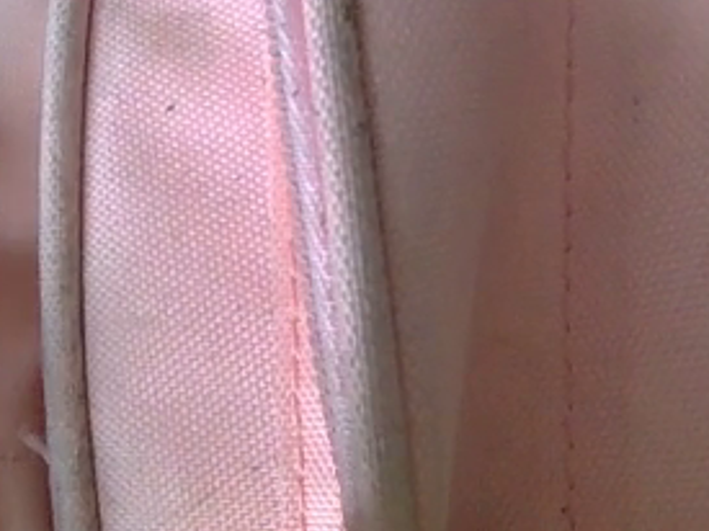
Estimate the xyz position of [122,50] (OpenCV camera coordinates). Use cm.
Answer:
(-2.8, -2.6, 12.0)

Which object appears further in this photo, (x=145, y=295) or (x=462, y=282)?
(x=145, y=295)

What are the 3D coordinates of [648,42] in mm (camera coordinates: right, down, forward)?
(32, -24, 109)

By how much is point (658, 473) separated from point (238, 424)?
0.04 m

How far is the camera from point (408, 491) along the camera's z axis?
0.284ft

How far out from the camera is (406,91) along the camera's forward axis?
0.09 metres

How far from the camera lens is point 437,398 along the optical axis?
0.09 meters

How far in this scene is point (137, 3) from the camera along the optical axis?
0.12 m

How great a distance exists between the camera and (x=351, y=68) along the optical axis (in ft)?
0.29

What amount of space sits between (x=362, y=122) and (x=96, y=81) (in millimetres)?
46

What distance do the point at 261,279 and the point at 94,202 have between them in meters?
0.02

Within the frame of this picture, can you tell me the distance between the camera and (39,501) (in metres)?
0.12

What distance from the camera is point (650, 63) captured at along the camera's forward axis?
108mm

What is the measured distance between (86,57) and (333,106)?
0.05 m

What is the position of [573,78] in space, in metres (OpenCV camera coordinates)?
(0.025, -0.021, 0.111)

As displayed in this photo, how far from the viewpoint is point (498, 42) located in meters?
0.10

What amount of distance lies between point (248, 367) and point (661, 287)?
0.149 feet

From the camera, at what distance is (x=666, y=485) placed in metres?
0.11
